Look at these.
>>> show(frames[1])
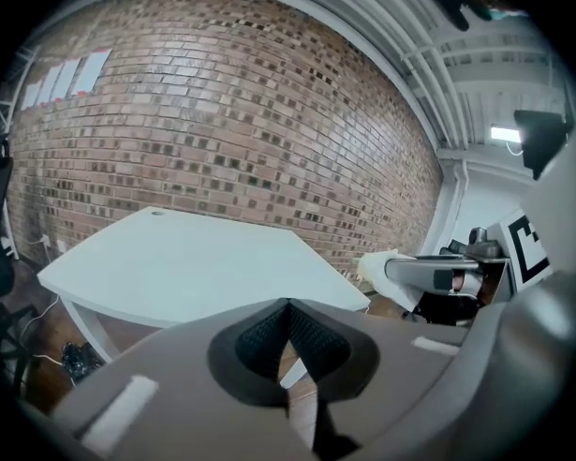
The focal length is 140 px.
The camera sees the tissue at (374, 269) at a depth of 15.5 centimeters.
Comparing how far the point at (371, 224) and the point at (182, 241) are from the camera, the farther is the point at (371, 224).
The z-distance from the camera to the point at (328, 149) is 79.7 centimeters.
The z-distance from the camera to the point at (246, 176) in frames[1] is 68.3 centimeters.
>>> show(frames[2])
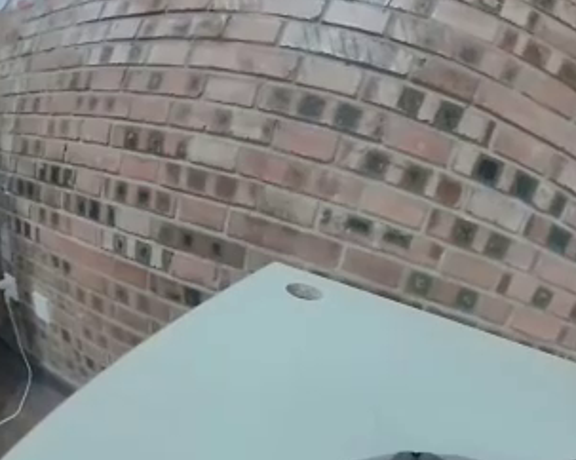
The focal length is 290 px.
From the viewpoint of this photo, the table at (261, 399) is 22.4 centimeters away.
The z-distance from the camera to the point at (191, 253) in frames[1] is 33.4 centimeters.
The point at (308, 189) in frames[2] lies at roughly 54.5 centimeters from the camera.
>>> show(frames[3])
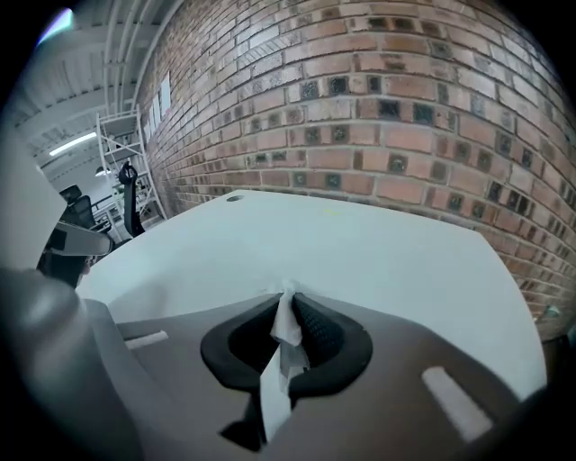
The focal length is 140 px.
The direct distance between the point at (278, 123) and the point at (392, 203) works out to 37.7 centimeters.
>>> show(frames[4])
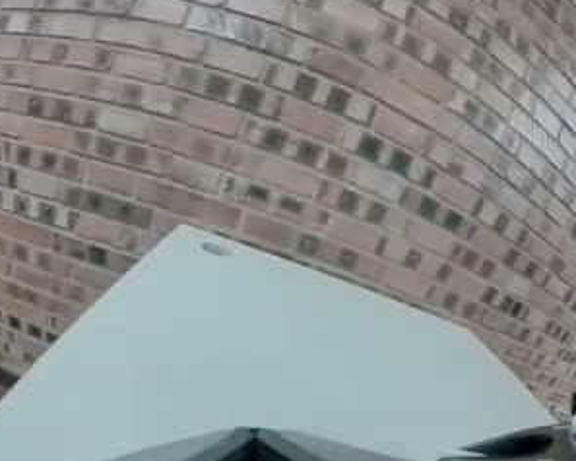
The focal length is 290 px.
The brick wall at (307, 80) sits 57.1 centimeters from the camera.
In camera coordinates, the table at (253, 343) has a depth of 29.1 centimeters.
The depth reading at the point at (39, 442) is 10.1 centimeters.
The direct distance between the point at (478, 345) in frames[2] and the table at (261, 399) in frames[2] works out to 37.5 centimeters.
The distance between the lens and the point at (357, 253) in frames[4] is 66.6 centimeters.
